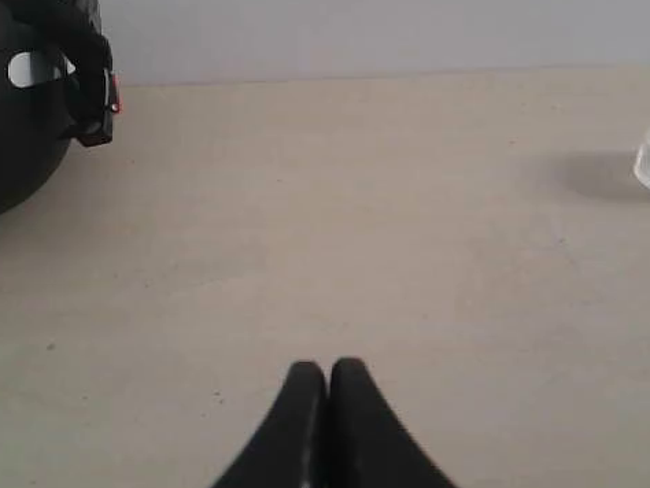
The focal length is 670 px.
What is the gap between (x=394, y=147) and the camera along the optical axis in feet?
1.80

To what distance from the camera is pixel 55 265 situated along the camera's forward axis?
1.407 ft

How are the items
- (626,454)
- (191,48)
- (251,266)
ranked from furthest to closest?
1. (191,48)
2. (251,266)
3. (626,454)

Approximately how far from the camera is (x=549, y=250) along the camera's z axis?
0.43 metres

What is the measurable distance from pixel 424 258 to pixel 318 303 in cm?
7.8

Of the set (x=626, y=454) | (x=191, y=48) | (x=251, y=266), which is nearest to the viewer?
(x=626, y=454)

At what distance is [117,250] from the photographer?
441 millimetres

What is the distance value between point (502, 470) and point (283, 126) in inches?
14.51

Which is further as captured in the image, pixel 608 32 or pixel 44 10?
pixel 608 32

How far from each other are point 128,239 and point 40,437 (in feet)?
0.53

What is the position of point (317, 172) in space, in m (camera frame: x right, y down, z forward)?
(-0.006, -0.056, 0.519)

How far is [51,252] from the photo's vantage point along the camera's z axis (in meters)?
0.44

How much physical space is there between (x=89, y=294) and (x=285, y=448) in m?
0.34

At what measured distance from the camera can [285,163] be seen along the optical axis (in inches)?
20.88

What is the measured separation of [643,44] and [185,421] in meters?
0.58

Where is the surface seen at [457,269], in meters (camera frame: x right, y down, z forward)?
(0.081, 0.016, 0.414)

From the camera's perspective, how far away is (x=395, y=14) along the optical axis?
2.076 ft

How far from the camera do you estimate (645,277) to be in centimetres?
40.4

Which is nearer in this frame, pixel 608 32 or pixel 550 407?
pixel 550 407

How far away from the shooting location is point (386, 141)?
556mm

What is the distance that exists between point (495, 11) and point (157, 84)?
334 millimetres

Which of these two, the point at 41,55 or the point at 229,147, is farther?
the point at 229,147

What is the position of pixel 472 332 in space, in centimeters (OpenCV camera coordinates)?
(8.0, 4.8, 36.9)
